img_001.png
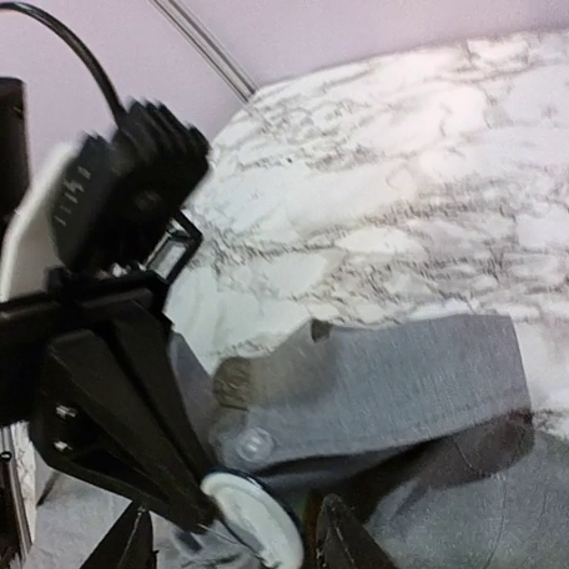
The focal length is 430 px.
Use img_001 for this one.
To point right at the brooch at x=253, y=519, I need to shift 0.6 centimeters right and 2.0 centimeters down.
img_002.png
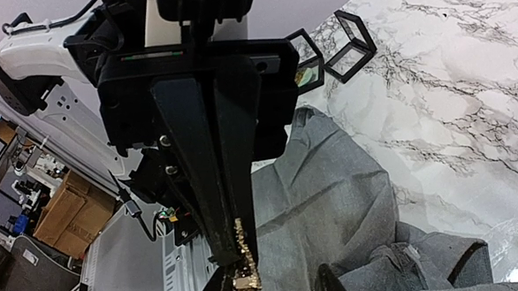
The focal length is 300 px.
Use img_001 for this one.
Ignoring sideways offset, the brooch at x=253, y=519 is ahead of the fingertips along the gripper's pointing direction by 1.3 centimeters.
